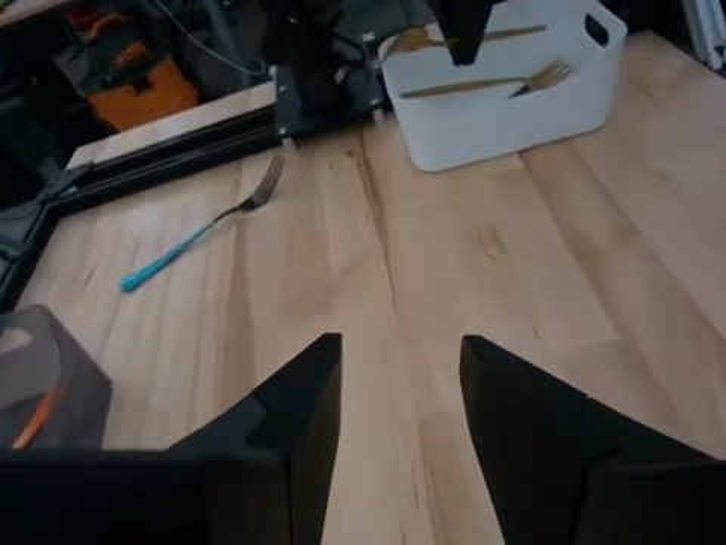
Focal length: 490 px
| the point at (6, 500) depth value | 3.4 cm |
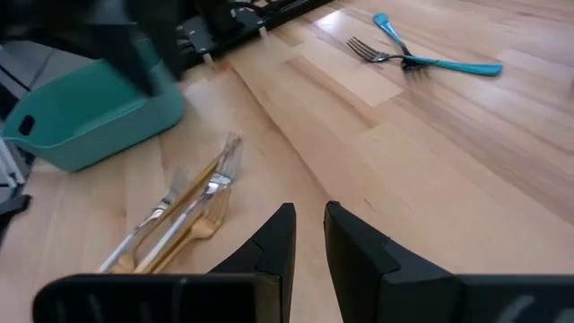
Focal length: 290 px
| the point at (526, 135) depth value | 23.1 cm |
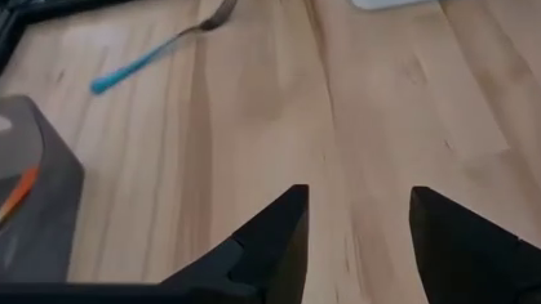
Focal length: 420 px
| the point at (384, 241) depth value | 29.3 cm |
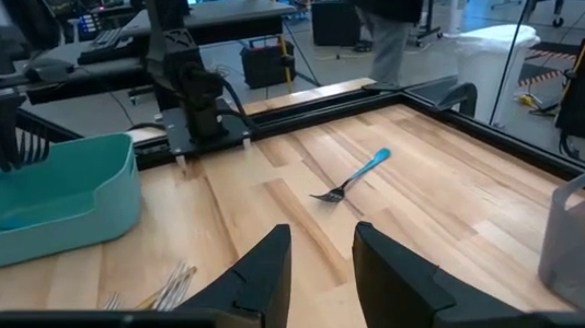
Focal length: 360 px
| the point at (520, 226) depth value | 36.0 cm |
